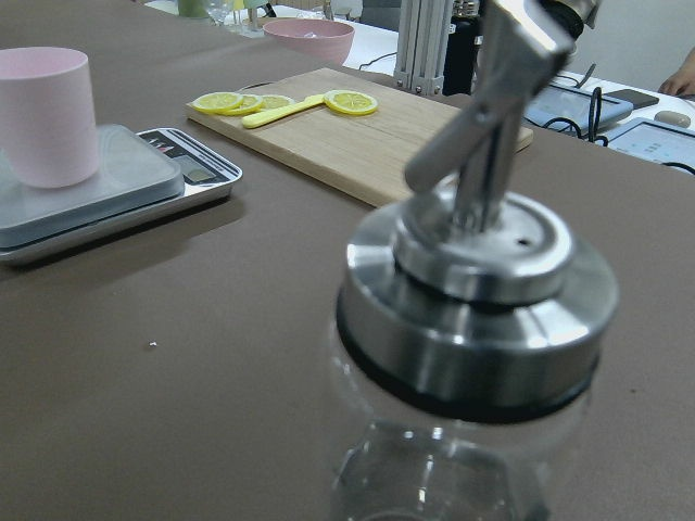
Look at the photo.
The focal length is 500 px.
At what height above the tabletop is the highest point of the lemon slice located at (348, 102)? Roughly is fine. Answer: About 3 centimeters.
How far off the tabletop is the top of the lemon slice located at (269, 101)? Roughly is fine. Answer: About 2 centimeters.
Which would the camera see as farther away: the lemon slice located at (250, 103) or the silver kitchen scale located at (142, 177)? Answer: The lemon slice.
